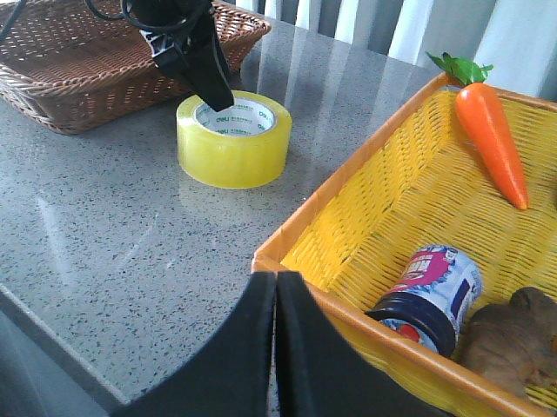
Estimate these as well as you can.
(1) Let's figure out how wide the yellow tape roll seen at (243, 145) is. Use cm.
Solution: 10.5 centimetres
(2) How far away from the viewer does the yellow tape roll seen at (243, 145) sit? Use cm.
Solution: 38.4 centimetres
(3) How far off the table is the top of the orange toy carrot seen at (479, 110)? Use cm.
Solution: 8.9 centimetres
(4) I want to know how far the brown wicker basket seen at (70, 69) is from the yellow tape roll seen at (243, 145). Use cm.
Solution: 30.6 centimetres
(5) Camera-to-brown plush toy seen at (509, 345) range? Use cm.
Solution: 25.5 centimetres
